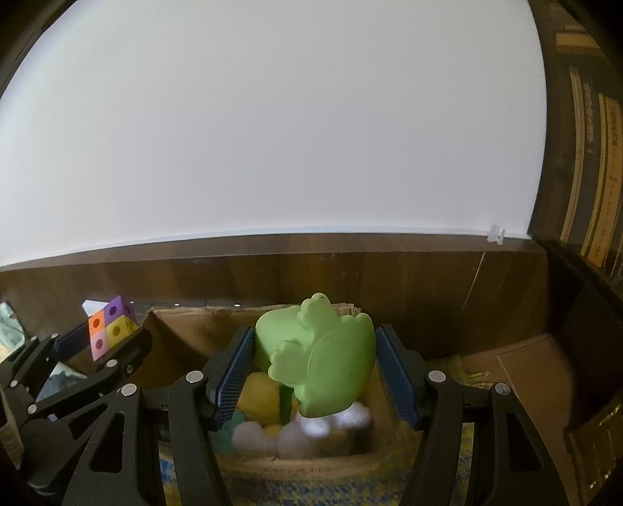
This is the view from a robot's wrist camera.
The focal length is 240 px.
the point at [360, 86] depth: 18 centimeters
nearest to cam (the point at [395, 261]|the green frog toy near [319, 358]): the green frog toy near [319, 358]
the point at [124, 159] depth value: 20 centimeters
sensor-to-point at [202, 183] distance: 23 centimeters
depth to the point at [441, 159]: 22 centimeters
3D distance between the point at [172, 257] and the green frog toy near [319, 358]: 21 centimeters
camera range to the point at [136, 153]: 20 centimeters
the point at [172, 257] z-depth: 23 centimeters
